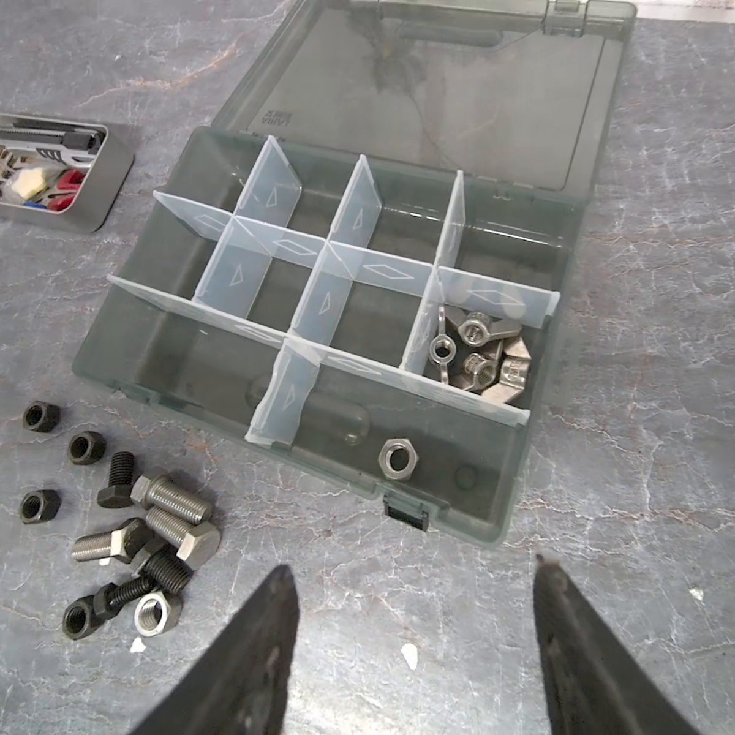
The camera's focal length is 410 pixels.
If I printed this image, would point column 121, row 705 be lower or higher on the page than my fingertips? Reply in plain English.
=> Point column 121, row 705 is lower in the image.
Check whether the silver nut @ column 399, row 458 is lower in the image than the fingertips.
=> No.
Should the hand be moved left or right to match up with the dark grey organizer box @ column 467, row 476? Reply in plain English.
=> I'm going with right.
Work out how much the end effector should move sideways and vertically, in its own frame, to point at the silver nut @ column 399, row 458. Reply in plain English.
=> To center the silver nut @ column 399, row 458 on the tool axis, the gripper moves 6 mm left and 87 mm down.
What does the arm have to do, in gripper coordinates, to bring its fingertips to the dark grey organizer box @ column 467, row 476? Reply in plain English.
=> The gripper should go 36 mm right, 92 mm down and 141 mm forward.
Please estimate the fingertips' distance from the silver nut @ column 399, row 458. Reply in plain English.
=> It's 174 mm.
